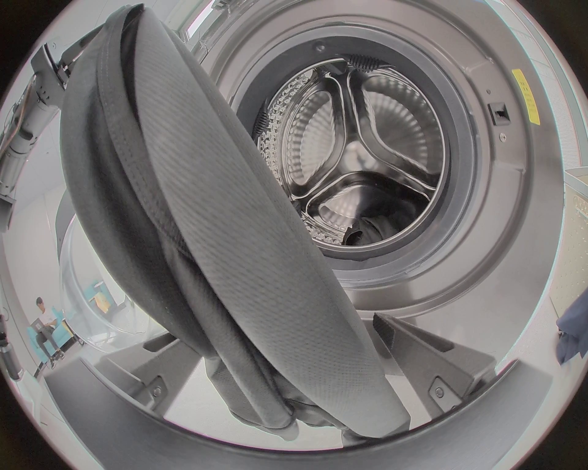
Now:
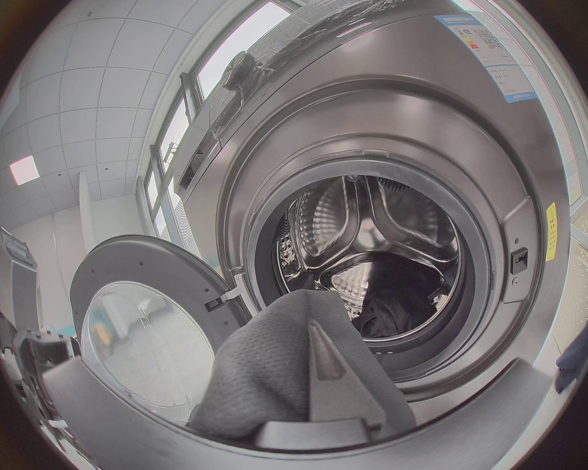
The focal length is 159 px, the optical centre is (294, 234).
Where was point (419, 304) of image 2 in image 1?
[407, 225]
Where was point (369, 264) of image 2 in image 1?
[356, 189]
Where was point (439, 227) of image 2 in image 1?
[429, 150]
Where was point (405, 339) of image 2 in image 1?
[388, 242]
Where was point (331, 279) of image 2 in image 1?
[318, 209]
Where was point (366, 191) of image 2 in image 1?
[352, 110]
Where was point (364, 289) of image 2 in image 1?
[350, 219]
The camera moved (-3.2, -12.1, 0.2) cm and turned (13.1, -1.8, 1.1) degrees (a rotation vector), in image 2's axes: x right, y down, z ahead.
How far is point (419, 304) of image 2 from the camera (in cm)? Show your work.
Same point in image 1: (407, 225)
Lens distortion: too large to triangulate
Depth by eye: about 29.1 cm
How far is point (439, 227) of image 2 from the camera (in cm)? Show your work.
Same point in image 1: (429, 150)
Lens distortion: too large to triangulate
Depth by eye: about 31.9 cm
